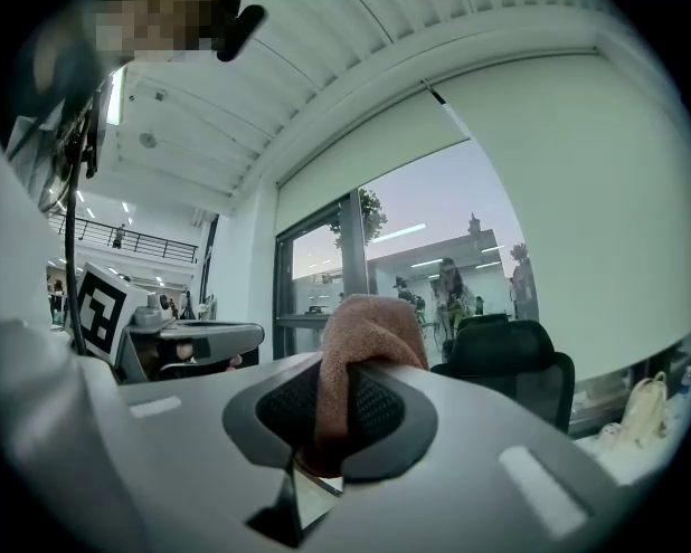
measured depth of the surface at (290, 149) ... 138.0 centimeters.
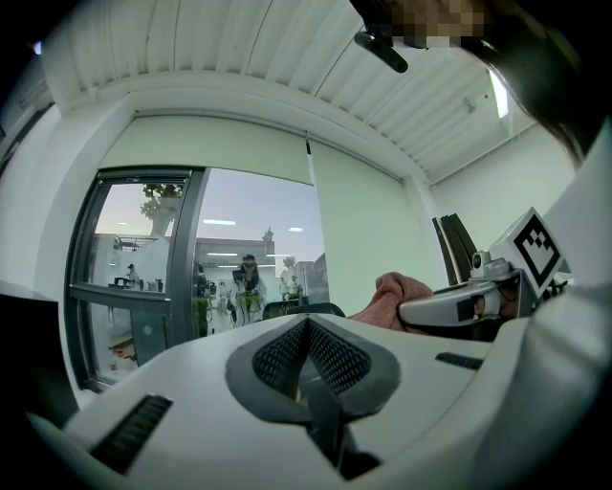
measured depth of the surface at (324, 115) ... 121.5 centimeters.
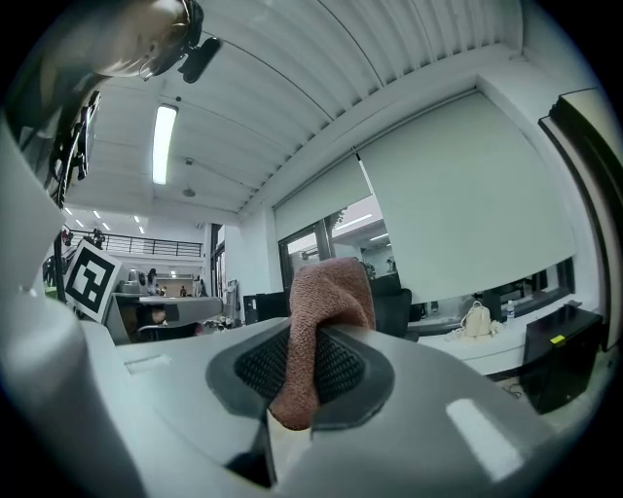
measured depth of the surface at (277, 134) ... 168.2 centimeters.
